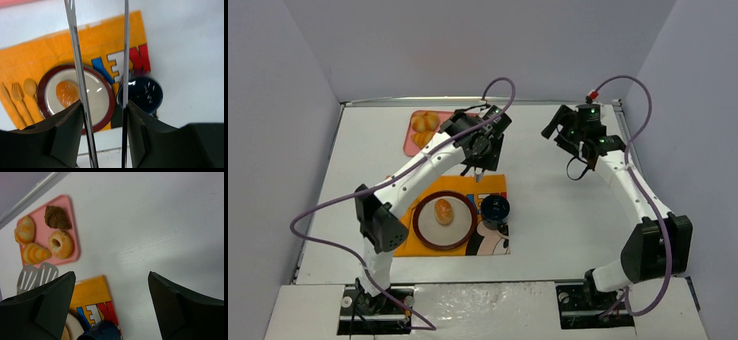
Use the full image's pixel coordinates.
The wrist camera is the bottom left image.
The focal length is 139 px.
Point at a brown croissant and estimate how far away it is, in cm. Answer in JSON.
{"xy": [56, 217], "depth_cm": 41.1}
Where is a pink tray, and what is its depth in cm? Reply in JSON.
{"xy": [71, 224], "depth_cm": 43.0}
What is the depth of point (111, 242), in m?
0.370
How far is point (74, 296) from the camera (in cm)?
43.3
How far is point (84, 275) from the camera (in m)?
0.419
